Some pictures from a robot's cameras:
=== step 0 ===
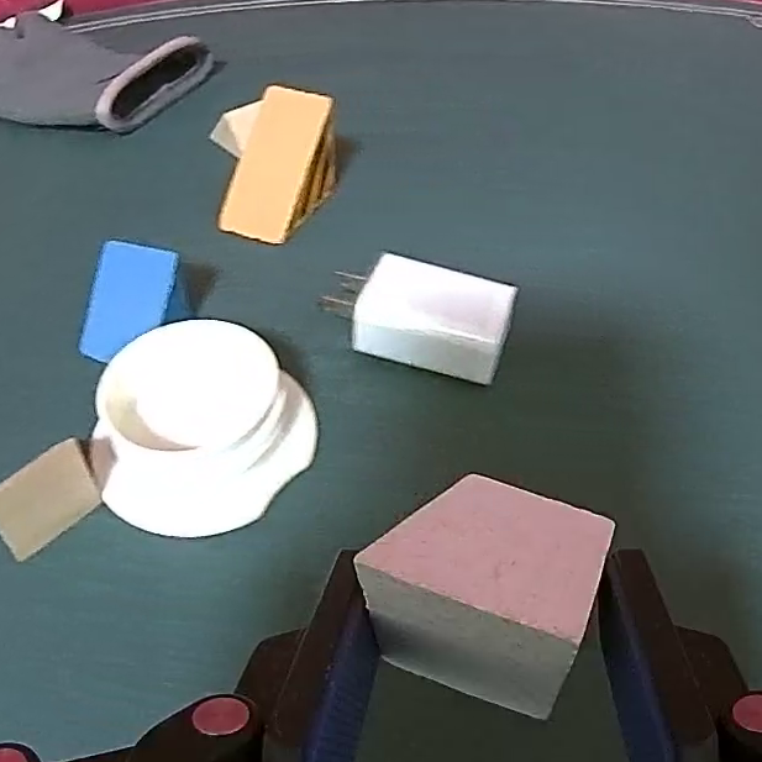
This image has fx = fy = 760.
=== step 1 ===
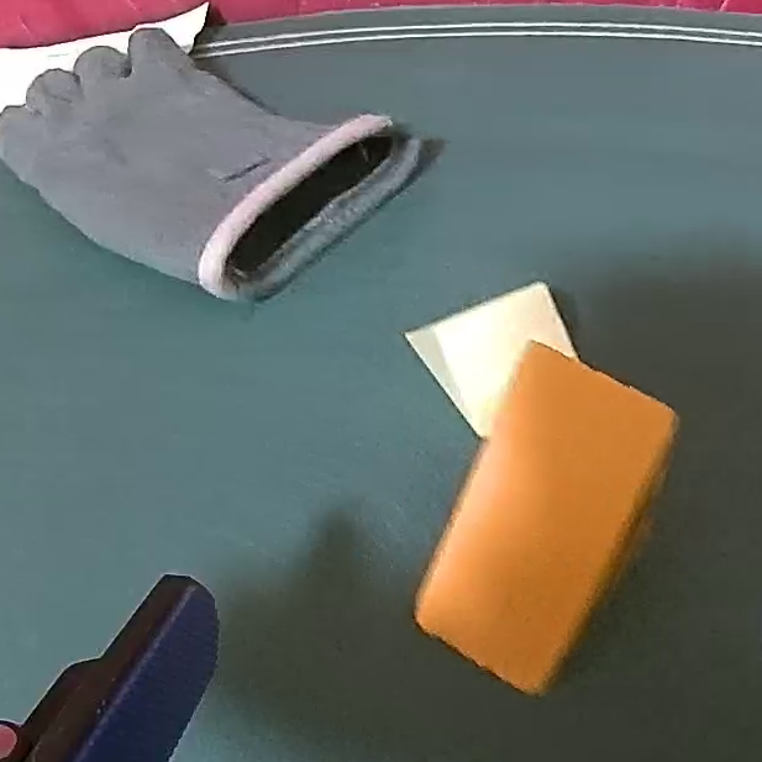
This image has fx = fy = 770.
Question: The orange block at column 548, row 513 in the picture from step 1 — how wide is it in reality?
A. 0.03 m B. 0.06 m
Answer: A

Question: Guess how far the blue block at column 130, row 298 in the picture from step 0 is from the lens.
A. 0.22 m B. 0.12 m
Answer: A

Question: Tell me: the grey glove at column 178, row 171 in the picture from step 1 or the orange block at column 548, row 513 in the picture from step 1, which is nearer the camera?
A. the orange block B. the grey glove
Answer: A

